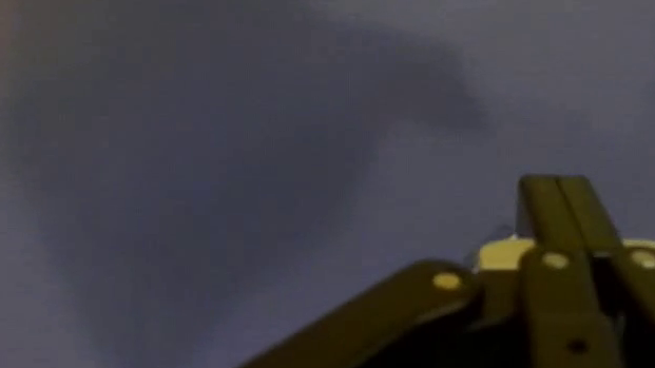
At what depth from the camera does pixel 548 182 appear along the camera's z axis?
6.27 inches

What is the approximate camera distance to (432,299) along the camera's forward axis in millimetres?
115

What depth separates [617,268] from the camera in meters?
0.123

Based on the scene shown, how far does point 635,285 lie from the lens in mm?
117

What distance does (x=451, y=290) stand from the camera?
118 mm

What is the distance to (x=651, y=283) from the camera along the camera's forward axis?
0.382 feet

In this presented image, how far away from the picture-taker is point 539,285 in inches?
4.67
